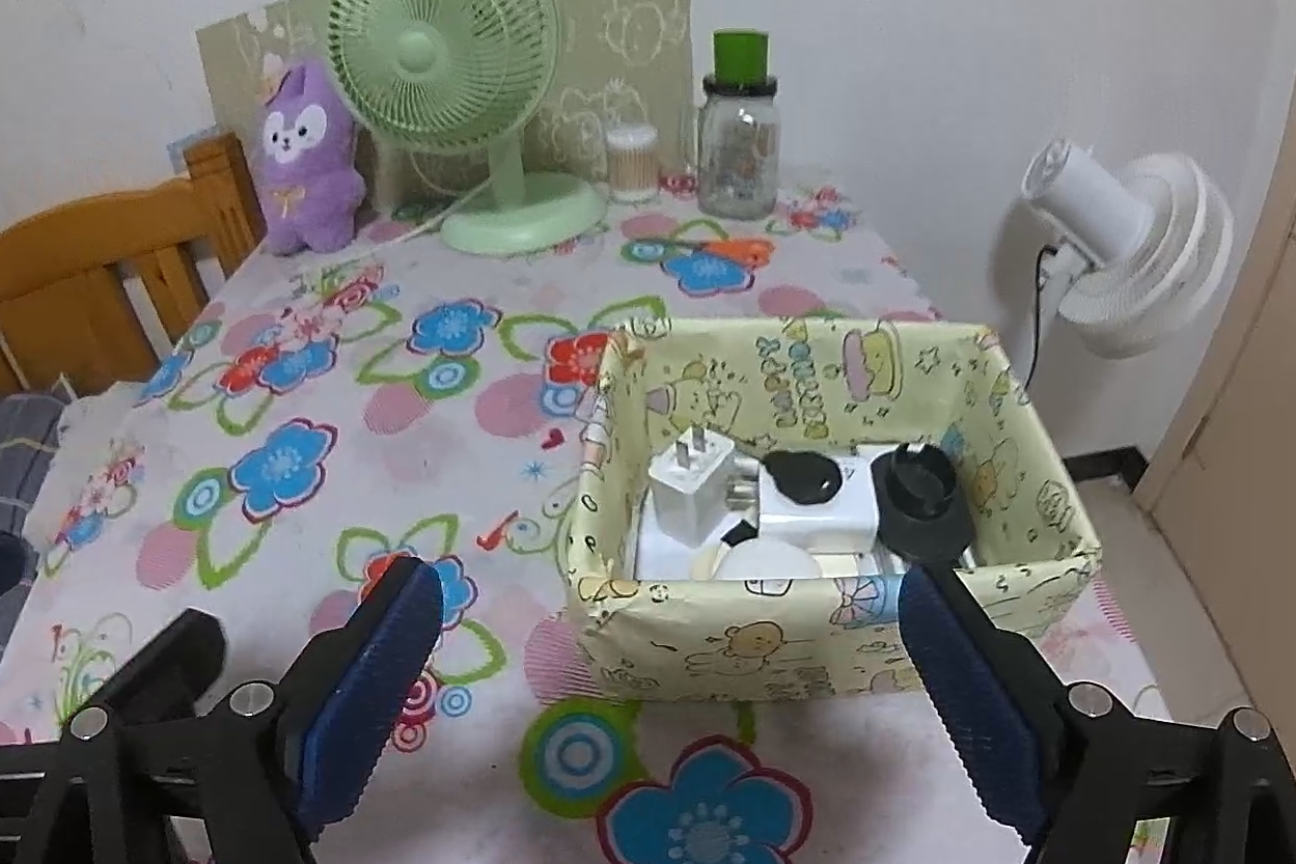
Suppose the planner flips the frame vertically. Which side, right or left, holds the white fan seen at (x=1142, y=251)?
Answer: right
To push the purple plush off the nearer of the photo's left and right edges, which side of it do I poke, right or left?
Answer: right
If a depth image from this camera shows near things brighter, would the white plug adapter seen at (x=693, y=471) appear brighter than the purple plush?
Answer: yes
Suppose the purple plush and the white fan seen at (x=1142, y=251) swapped positions. From the camera's view, which side of the white fan seen at (x=1142, y=251) would the purple plush sit on, right or left?
Answer: right
Suppose a robot must pull the green desk fan seen at (x=440, y=12), not push it, so it lines up with the image centre. Which side of the green desk fan seen at (x=440, y=12) should the gripper hold, left or right?
Answer: right
Hauling the green desk fan seen at (x=440, y=12) over to the white plug adapter, which side of the green desk fan seen at (x=440, y=12) is the leading side, left or right?
Answer: right
